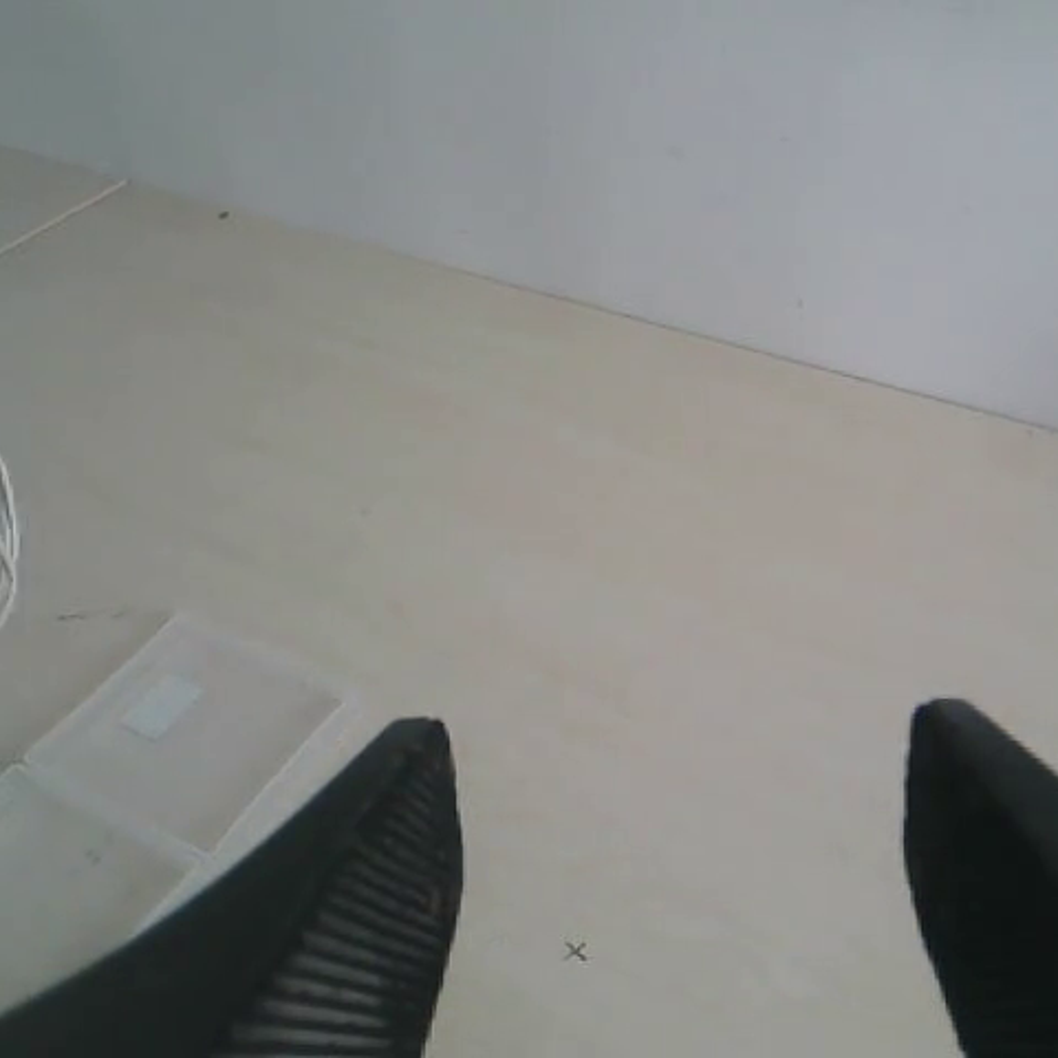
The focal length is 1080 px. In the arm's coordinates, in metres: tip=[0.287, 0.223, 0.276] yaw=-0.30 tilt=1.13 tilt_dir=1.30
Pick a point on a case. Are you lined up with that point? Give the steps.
Case: pixel (115, 805)
Where the gripper would land if lowered vertically: below the picture
Error right in the picture ≈ -0.249 m
Error up in the picture ≈ 0.172 m
Picture right, in the arm's axes = (cos(yaw), sin(yaw)) = (cos(-0.30), sin(-0.30)) = (0.955, -0.296)
Picture up, in the arm's axes = (-sin(yaw), cos(yaw)) = (0.296, 0.955)
Move = error right × picture right + error up × picture up = -0.249 × (0.955, -0.296) + 0.172 × (0.296, 0.955) = (-0.187, 0.238) m
Target = tip + move = (0.287, 0.223) + (-0.187, 0.238) = (0.100, 0.461) m
Distance to move = √((-0.187)² + 0.238²) = 0.303 m
Lined up (within 0.02 m)? 0.303 ≥ 0.02, so no
